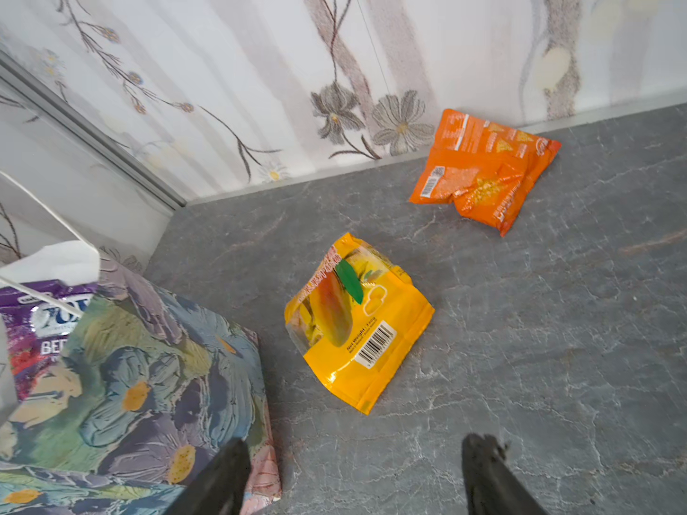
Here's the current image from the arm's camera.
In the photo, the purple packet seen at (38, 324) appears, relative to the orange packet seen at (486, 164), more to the left.
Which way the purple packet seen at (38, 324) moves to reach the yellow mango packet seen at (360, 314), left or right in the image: right.
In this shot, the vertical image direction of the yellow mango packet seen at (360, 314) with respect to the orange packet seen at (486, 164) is down.
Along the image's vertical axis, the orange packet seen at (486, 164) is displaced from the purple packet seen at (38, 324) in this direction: up.
